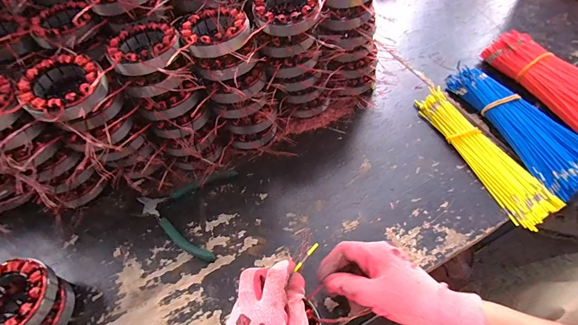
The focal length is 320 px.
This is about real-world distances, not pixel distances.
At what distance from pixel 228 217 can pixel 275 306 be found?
0.603ft

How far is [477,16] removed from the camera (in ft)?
2.174

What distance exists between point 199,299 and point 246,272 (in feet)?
0.343

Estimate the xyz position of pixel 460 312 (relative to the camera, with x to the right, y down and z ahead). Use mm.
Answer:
(152, 133, 280)

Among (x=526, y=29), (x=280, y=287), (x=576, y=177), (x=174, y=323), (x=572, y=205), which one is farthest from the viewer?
(x=572, y=205)

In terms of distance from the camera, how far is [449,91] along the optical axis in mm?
536

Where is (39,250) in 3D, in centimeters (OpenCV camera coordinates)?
(-34.5, 12.1, 43.7)

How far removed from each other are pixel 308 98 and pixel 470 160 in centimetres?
25.5

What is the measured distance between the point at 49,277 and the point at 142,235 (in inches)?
4.26

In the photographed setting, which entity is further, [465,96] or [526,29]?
[526,29]

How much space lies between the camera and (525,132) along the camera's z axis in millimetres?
458

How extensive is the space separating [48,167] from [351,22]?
0.445 m

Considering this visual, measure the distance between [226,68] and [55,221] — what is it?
0.324 meters

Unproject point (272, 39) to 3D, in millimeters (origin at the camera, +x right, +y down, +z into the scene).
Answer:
(-22, -164, 419)

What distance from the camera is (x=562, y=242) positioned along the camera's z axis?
911 mm

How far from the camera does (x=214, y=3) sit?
17.12 inches

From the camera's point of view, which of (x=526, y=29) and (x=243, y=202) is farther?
(x=526, y=29)

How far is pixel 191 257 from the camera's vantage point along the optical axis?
0.411 metres

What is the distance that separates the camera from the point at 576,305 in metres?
0.402

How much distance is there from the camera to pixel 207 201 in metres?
0.465

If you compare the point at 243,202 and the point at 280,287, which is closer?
the point at 280,287

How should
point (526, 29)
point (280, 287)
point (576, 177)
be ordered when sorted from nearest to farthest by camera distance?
point (280, 287) → point (576, 177) → point (526, 29)

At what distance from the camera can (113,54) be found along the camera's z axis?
1.212ft
